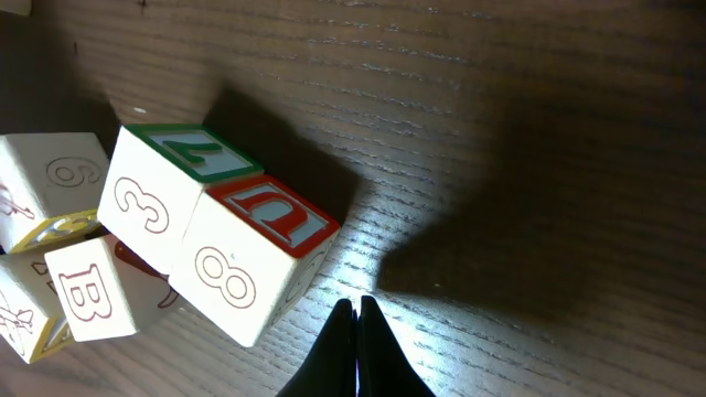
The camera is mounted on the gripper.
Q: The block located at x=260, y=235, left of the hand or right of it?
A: It's left for the block located at x=260, y=235.
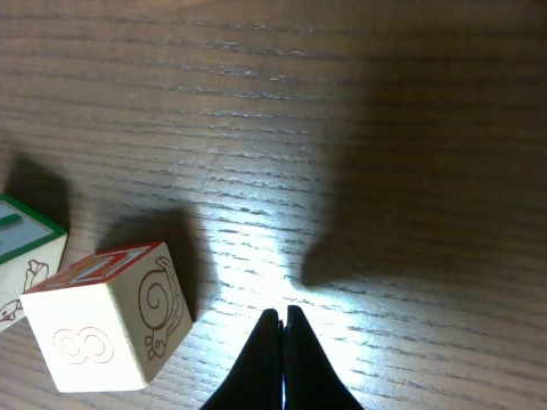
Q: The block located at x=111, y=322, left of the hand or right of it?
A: It's left for the block located at x=111, y=322.
